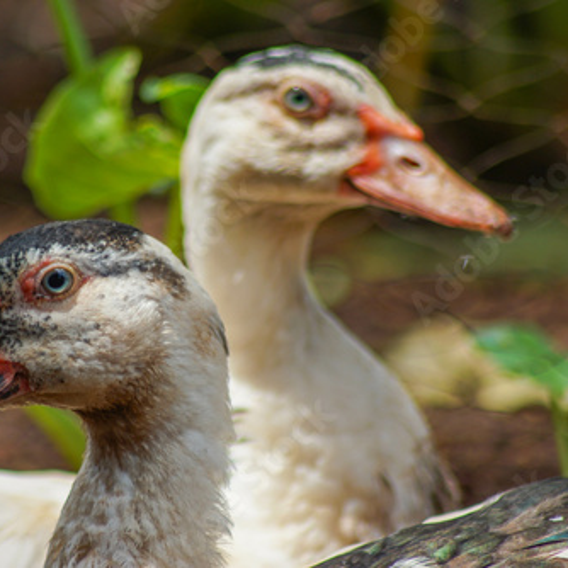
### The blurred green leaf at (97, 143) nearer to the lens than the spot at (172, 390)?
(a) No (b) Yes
(a) No

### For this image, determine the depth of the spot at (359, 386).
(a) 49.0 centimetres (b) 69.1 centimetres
(b) 69.1 centimetres

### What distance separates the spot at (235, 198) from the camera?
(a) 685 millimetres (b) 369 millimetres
(a) 685 millimetres

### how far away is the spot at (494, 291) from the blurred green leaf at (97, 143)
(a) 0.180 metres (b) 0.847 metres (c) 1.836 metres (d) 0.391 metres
(d) 0.391 metres

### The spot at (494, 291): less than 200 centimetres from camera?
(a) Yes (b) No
(a) Yes

